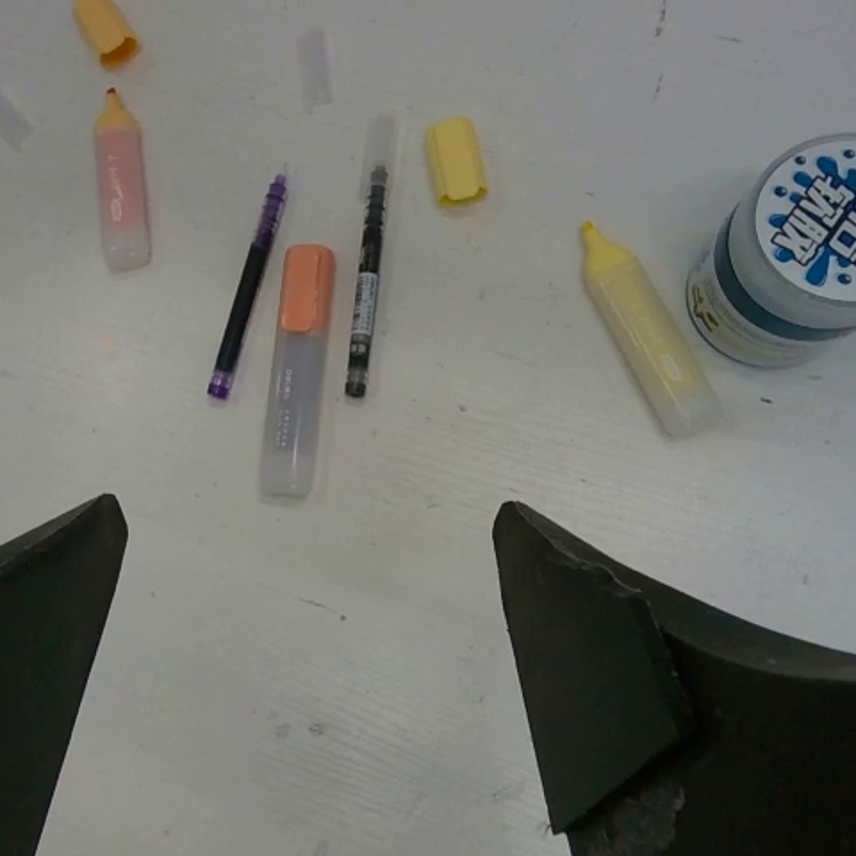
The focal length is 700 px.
What is the longest dimension of the orange highlighter?
118 millimeters
Estimate the camera's range to the black pen at pixel (362, 282).
325 millimeters
the depth at the blue-white tub?
232 millimeters
How long is the yellow marker, measured along its longest visible side?
105 millimeters
Before I do anything, I need to know how wide the orange highlighter is.
26 millimeters
Which one's nearer, the yellow marker or the purple pen at pixel (245, 286)?
the yellow marker
The yellow cap width?
25 millimeters
